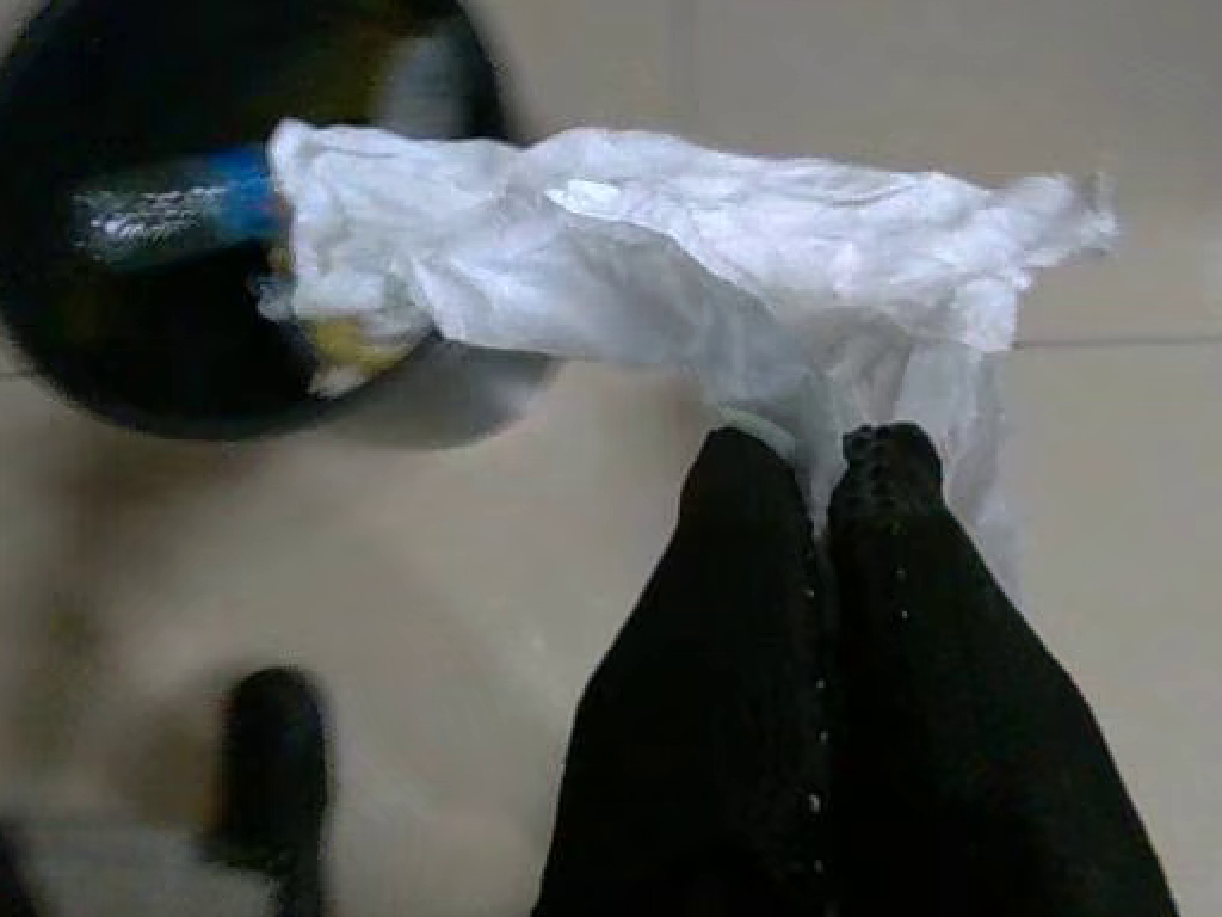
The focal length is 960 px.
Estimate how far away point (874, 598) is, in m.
0.069
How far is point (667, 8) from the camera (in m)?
0.700
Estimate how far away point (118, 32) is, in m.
0.460
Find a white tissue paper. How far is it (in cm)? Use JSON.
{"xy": [829, 294], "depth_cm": 12.0}
